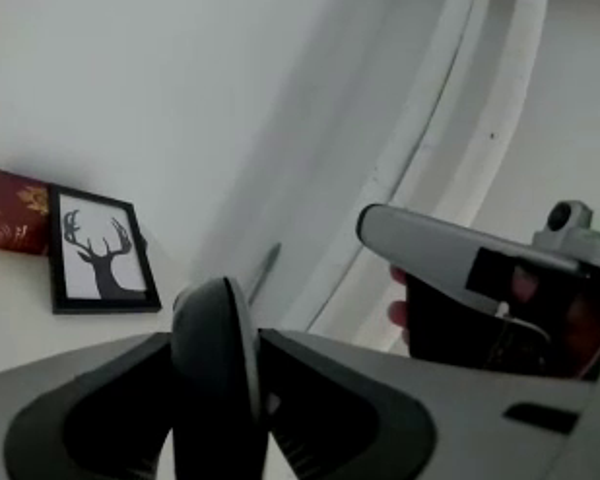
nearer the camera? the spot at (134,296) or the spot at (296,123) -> spot at (134,296)
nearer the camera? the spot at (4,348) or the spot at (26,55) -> spot at (4,348)
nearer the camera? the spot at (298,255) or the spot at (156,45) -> spot at (156,45)
